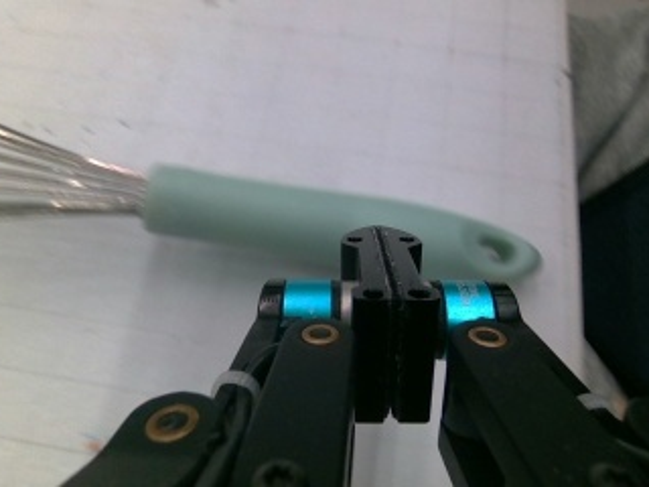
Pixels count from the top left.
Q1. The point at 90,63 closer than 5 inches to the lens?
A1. nope

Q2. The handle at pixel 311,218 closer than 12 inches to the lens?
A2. yep

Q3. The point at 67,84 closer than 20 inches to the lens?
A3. yep

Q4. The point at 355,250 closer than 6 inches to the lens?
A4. yep

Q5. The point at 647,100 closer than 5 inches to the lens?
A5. nope

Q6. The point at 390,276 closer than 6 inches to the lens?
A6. yep

